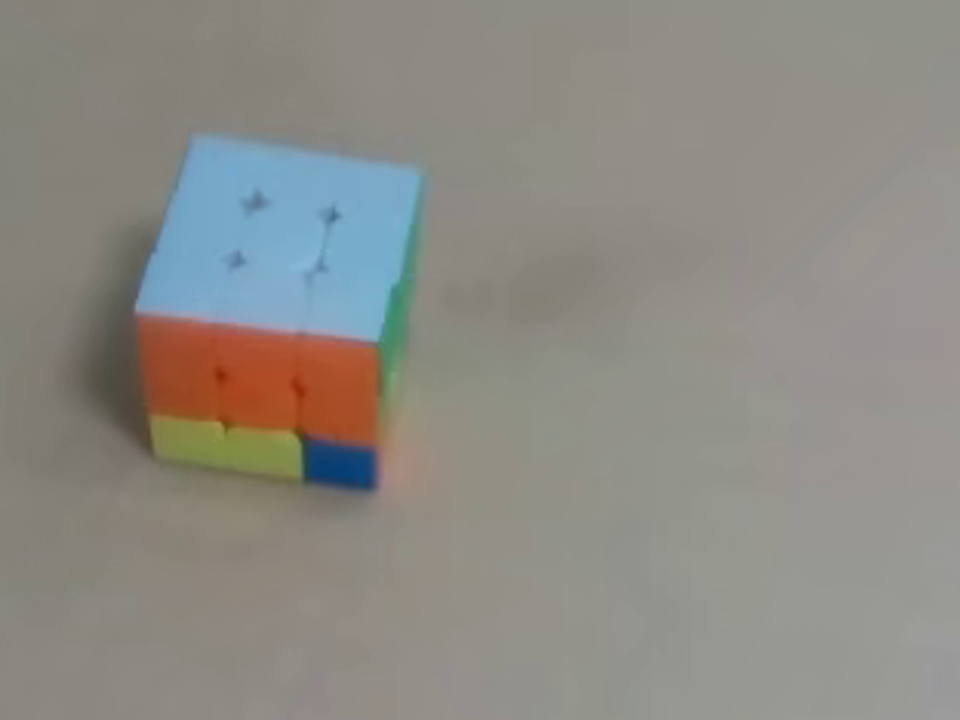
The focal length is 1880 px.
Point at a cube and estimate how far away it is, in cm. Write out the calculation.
Pixel: (278, 315)
Opposite edges: (246, 471), (298, 149)
Size in pixels = √((298 − 246)² + (471 − 149)²) = 326 px
Real size ≈ 7.3 cm
Depth = focal length × real size ÷ size in pixels = 1880 × 7.3 ÷ 326 = 42.1 cm
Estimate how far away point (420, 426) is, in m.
0.44
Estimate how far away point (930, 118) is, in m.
0.49
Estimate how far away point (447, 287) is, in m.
0.46
